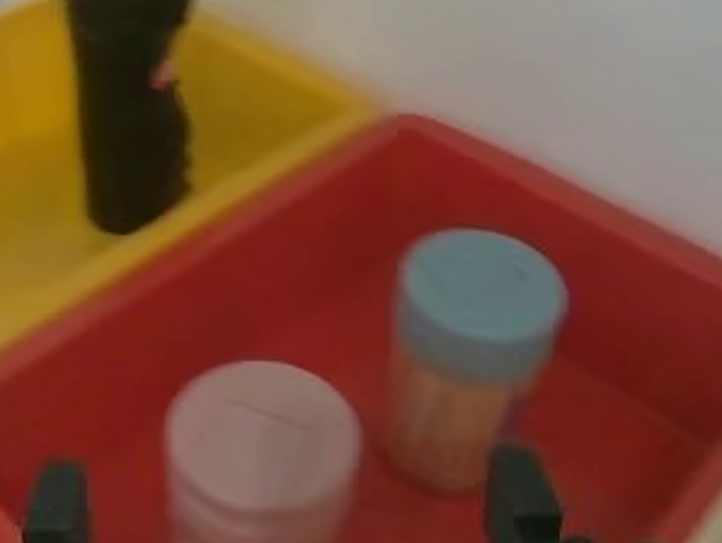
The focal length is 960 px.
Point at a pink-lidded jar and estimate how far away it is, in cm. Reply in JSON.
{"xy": [260, 432], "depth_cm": 24.5}
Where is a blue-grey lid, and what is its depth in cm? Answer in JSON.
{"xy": [480, 299], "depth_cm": 28.6}
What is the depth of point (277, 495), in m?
0.23
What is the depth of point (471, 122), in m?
0.40
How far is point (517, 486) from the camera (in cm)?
16.4
